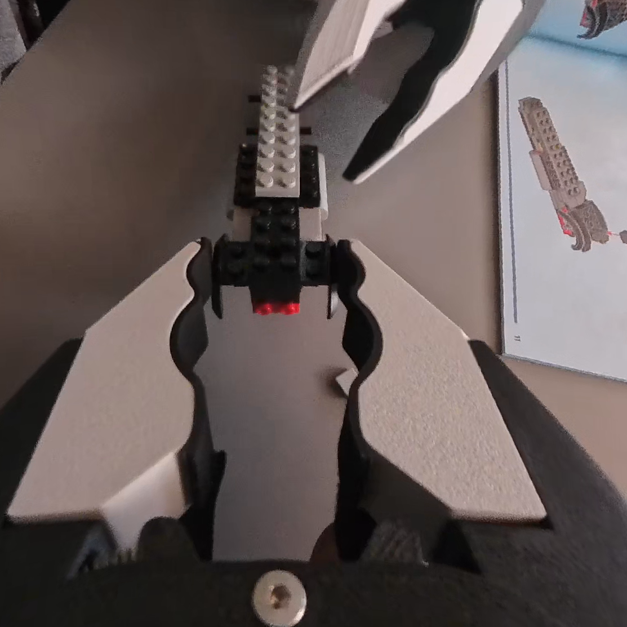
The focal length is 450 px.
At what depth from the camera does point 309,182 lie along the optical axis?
16.4 cm

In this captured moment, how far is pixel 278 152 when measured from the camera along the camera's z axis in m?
0.164

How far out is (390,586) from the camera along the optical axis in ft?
0.180

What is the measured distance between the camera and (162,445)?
2.79 inches

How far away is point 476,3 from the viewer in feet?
0.562

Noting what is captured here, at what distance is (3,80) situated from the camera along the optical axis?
19.7 centimetres

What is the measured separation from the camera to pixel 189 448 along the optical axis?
0.234 feet

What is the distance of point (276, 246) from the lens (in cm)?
14.0

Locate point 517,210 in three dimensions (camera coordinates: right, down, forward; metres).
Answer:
(0.092, -0.048, 0.213)

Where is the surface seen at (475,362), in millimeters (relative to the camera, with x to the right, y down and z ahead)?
(31, 9, 93)

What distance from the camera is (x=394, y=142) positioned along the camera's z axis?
0.177 meters

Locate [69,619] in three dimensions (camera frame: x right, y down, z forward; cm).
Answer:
(-2.6, 3.2, 4.9)
